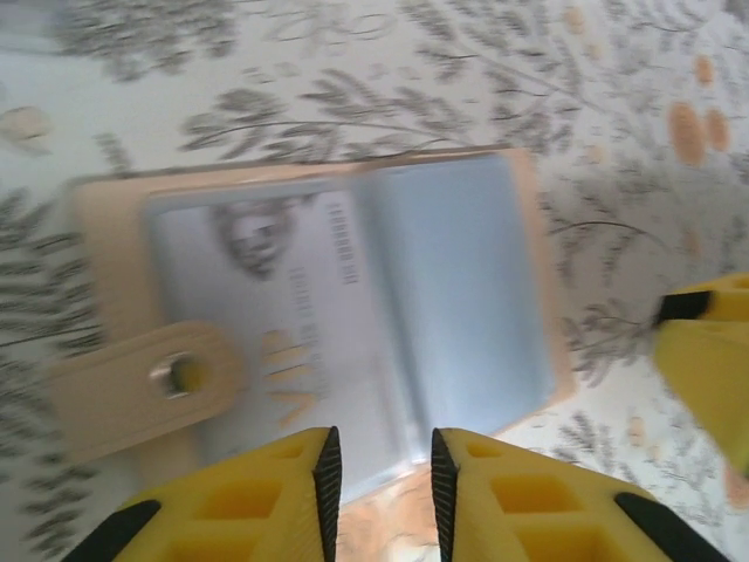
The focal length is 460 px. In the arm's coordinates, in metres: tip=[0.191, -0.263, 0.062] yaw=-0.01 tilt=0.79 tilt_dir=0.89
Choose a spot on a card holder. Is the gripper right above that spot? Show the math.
Card holder: pixel (378, 293)
Where the gripper would land: (307, 420)
Offset right in the picture: about 0.026 m
Offset up in the picture: about 0.038 m
Picture right, in the arm's axes = (cos(yaw), sin(yaw)) = (cos(-0.01), sin(-0.01)) = (1.000, -0.010)
Picture up, in the arm's axes = (-sin(yaw), cos(yaw)) = (0.010, 1.000)
Move = offset right * picture right + offset up * picture up = 0.026 * (1.000, -0.010) + 0.038 * (0.010, 1.000) = (0.026, 0.038) m
New position = tip + move = (0.191, -0.263) + (0.026, 0.038) = (0.217, -0.225) m
Distance to move = sqrt(0.026^2 + 0.038^2) = 0.046 m
Lined up (within 0.02 m)? 0.046 >= 0.02, so no
